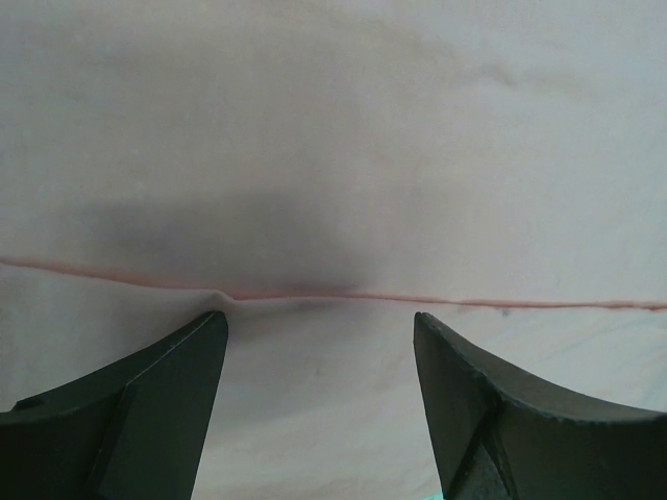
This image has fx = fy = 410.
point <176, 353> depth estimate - 4 inches
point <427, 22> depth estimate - 6 inches
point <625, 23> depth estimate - 7 inches
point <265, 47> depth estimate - 5 inches
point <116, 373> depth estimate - 3 inches
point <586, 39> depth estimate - 7 inches
